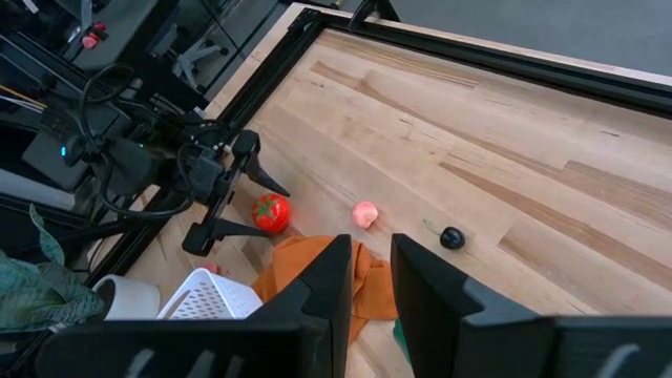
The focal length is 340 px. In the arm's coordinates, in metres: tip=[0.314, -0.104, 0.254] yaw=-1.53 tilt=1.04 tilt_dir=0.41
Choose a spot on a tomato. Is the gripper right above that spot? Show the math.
Tomato: pixel (271, 211)
Where the gripper would land: (512, 348)
Offset right in the picture ≈ -0.258 m
Offset up in the picture ≈ 0.186 m
Picture right, in the arm's axes = (cos(yaw), sin(yaw)) = (cos(-1.53), sin(-1.53)) = (0.041, -0.999)
Picture up, in the arm's axes = (-sin(yaw), cos(yaw)) = (0.999, 0.041)
Move = offset right * picture right + offset up * picture up = -0.258 * (0.041, -0.999) + 0.186 * (0.999, 0.041) = (0.175, 0.265) m
New position = tip + move = (0.314, -0.104) + (0.175, 0.265) = (0.489, 0.161) m
Distance to move = sqrt(0.175^2 + 0.265^2) = 0.318 m
Lined up (within 0.02 m)? 0.318 >= 0.02, so no
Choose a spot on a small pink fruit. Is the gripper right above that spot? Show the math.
Small pink fruit: pixel (364, 211)
Where the gripper would land: (512, 348)
Offset right in the picture ≈ -0.126 m
Offset up in the picture ≈ 0.160 m
Picture right, in the arm's axes = (cos(yaw), sin(yaw)) = (cos(-1.53), sin(-1.53)) = (0.041, -0.999)
Picture up, in the arm's axes = (-sin(yaw), cos(yaw)) = (0.999, 0.041)
Move = offset right * picture right + offset up * picture up = -0.126 * (0.041, -0.999) + 0.160 * (0.999, 0.041) = (0.155, 0.132) m
New position = tip + move = (0.314, -0.104) + (0.155, 0.132) = (0.469, 0.028) m
Distance to move = sqrt(0.155^2 + 0.132^2) = 0.204 m
Lined up (within 0.02 m)? 0.204 >= 0.02, so no
